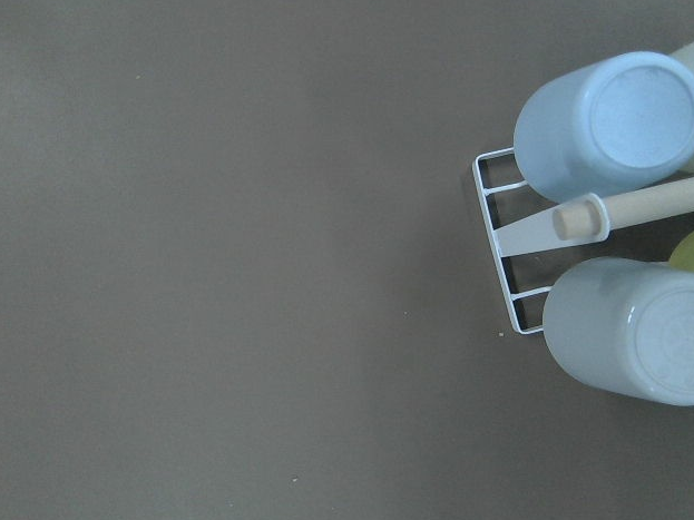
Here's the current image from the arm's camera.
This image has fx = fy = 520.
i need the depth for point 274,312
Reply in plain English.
The scene depth at point 274,312 is 386 millimeters.
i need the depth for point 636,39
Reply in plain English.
The scene depth at point 636,39 is 381 millimeters.
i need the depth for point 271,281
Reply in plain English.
The scene depth at point 271,281 is 388 millimeters.
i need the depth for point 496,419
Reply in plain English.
The scene depth at point 496,419 is 374 millimeters.
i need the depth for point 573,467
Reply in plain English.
The scene depth at point 573,467 is 369 millimeters.
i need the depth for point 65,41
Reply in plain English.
The scene depth at point 65,41 is 404 millimeters.
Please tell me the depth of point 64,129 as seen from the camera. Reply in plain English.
The picture puts point 64,129 at a depth of 401 millimeters.
